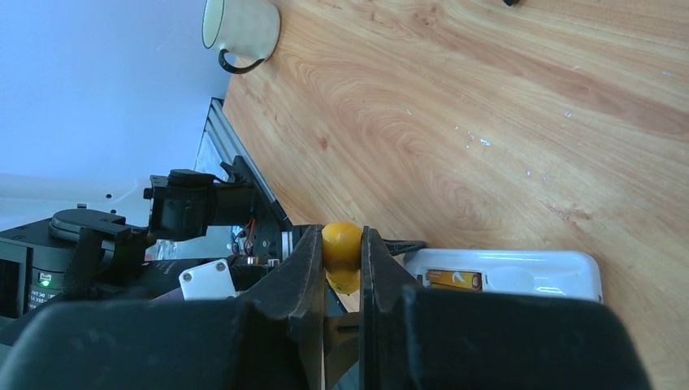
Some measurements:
depth from camera for the surface at (460, 201)
Report lengths in millimeters.
=> 260
In terms of distance to the camera, which is greater: the surface at (88, 164) or the surface at (314, 89)?
=> surface at (88, 164)
Depth of the surface at (307, 103) from the viewer? Report lengths in millimeters.
=> 434
